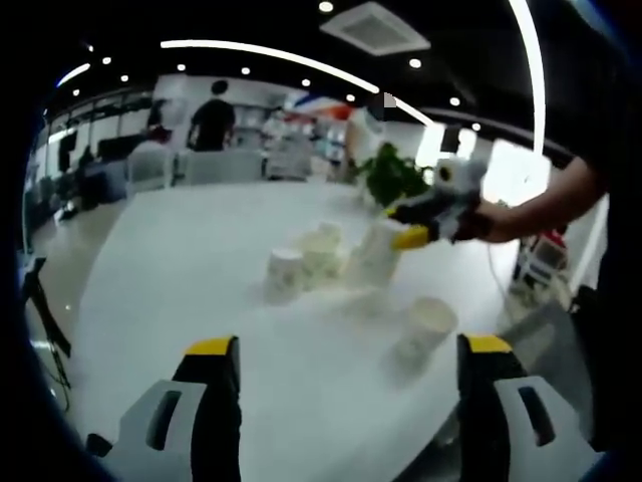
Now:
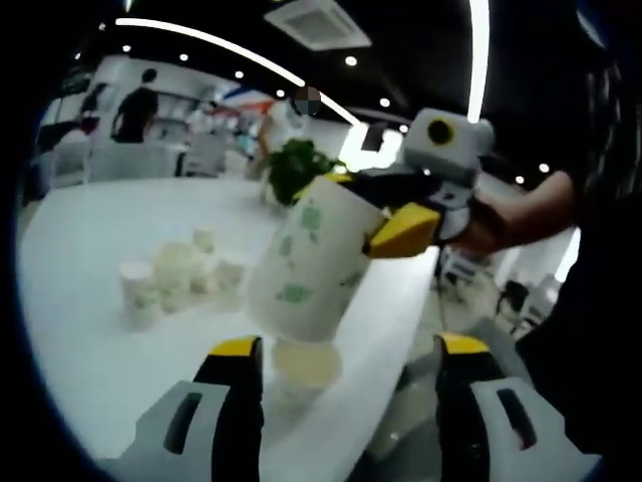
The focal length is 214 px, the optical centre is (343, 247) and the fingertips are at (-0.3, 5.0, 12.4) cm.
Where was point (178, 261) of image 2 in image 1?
[319, 247]
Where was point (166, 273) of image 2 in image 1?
[313, 255]
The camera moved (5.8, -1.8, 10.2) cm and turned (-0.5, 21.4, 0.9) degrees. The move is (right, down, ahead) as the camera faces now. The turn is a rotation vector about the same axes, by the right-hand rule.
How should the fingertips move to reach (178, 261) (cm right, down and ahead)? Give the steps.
Same point in image 1: (319, 247)
Lens distortion: too large to triangulate
Estimated depth: about 23.1 cm
Right of the camera: about -23.0 cm
Down from the camera: about 2.0 cm
Offset = (right, down, depth) - fingertips = (-23.0, 2.0, 23.1) - (-0.3, 5.0, 12.4) = (-22.7, -3.0, 10.7) cm
If I closed now, would that point be between the fingertips? no
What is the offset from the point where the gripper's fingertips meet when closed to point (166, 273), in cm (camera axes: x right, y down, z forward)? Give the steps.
Same point in image 1: (313, 255)
Lens distortion: too large to triangulate
Estimated depth: about 20.7 cm
Right of the camera: about -23.3 cm
Down from the camera: about 3.5 cm
Offset = (right, down, depth) - fingertips = (-23.3, 3.5, 20.7) - (-0.3, 5.0, 12.4) = (-23.0, -1.5, 8.3) cm
If I closed now, would that point be between the fingertips? no
